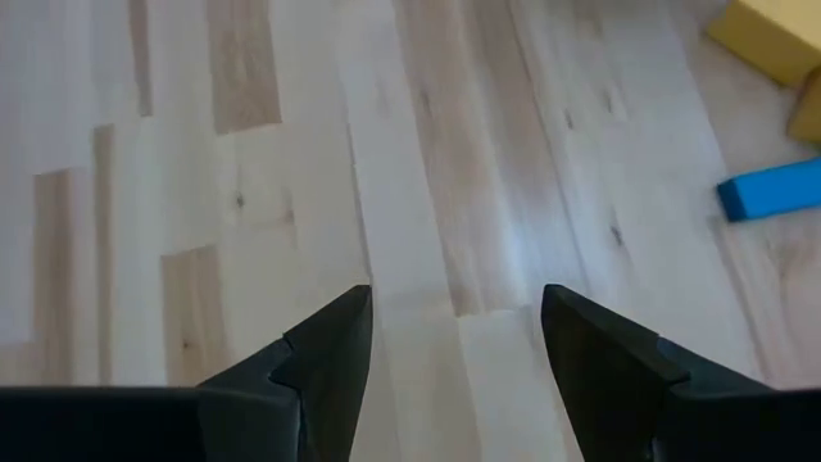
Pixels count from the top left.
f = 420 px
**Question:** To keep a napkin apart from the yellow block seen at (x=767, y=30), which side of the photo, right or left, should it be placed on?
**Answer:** left

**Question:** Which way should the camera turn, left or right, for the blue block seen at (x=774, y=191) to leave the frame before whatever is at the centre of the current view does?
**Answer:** left

